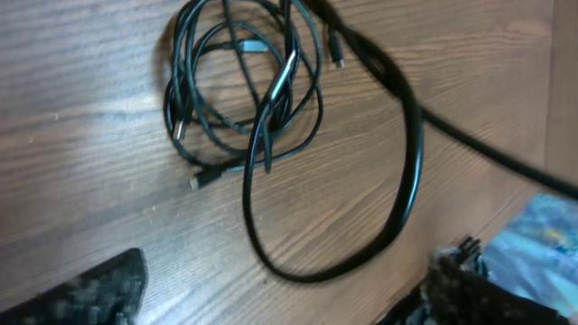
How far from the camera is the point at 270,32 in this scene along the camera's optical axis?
26.4cm

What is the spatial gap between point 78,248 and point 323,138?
23.3 centimetres

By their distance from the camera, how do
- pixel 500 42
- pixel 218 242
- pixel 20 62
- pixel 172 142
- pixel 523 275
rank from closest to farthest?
1. pixel 20 62
2. pixel 172 142
3. pixel 218 242
4. pixel 500 42
5. pixel 523 275

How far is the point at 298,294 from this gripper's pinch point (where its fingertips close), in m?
0.258

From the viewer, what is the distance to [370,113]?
1.167 feet

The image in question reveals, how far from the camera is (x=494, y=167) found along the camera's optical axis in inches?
23.27

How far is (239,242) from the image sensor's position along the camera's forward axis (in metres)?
0.275

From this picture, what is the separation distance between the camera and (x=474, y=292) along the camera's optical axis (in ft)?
0.234

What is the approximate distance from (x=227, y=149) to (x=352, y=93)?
0.539 feet

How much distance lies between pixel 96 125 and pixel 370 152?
28.6cm

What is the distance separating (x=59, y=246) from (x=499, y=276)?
1.239 m

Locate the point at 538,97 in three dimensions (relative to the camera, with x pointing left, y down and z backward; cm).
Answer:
(-58.8, -15.6, -68.6)

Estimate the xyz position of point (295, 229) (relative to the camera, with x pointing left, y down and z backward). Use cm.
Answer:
(-0.6, 7.1, -31.2)

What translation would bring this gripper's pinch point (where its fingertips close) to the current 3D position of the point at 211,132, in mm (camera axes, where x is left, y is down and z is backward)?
(61, -58, -139)

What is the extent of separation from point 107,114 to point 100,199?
2.35 inches

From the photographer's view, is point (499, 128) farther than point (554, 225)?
No

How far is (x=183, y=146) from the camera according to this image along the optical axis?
0.767 ft

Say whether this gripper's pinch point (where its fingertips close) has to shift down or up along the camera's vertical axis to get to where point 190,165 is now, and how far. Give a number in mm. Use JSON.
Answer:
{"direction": "up", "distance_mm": 32}

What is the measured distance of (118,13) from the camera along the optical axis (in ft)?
0.645

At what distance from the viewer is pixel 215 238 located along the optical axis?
10.23 inches

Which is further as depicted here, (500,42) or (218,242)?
(500,42)

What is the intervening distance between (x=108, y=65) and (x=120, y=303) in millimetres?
174

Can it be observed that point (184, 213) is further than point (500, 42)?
No

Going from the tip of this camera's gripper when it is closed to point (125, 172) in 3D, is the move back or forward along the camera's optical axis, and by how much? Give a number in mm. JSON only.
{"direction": "forward", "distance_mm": 117}

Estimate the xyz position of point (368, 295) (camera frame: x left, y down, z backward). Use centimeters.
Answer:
(-10.9, 18.3, -40.3)

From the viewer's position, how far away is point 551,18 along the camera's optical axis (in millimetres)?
660

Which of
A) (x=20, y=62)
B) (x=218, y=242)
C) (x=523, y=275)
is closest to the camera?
(x=20, y=62)
